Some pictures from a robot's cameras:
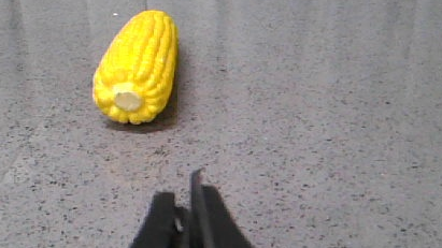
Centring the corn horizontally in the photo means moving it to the right.
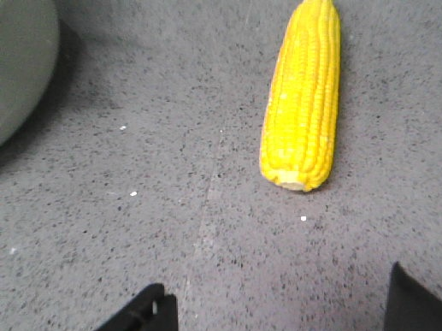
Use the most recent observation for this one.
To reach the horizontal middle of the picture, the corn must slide left.
